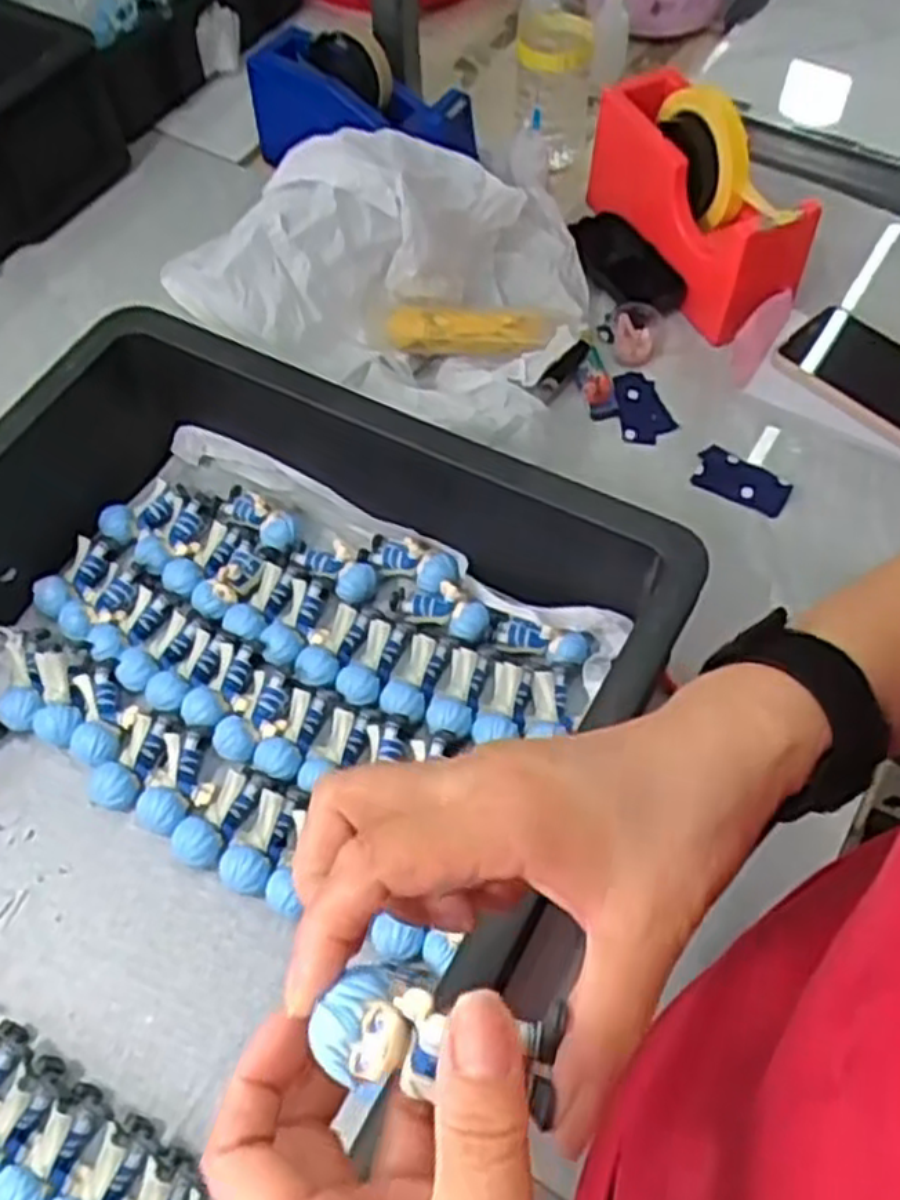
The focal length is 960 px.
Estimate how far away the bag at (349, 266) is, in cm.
67.0
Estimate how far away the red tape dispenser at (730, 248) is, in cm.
67.1
